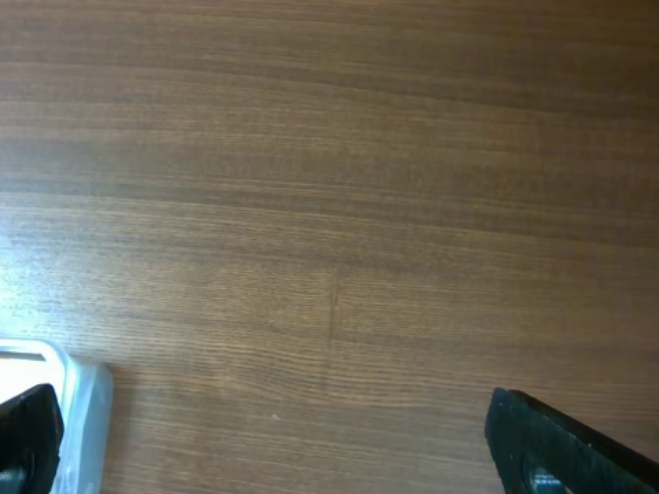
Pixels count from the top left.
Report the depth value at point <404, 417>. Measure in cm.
32.6 cm, roughly.
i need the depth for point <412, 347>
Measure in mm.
Close to 341 mm.
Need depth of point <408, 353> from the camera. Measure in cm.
Approximately 34.0 cm.
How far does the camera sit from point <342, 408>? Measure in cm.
Its depth is about 32.4 cm.
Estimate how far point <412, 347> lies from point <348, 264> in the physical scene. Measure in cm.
It comes to 8.0 cm.
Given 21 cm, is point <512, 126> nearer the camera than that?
no
